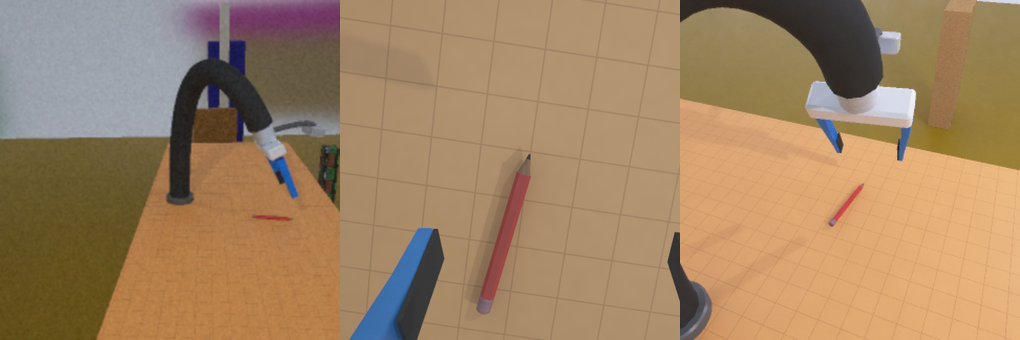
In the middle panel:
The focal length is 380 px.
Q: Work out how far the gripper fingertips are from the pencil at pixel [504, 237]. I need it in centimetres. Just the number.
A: 10.4
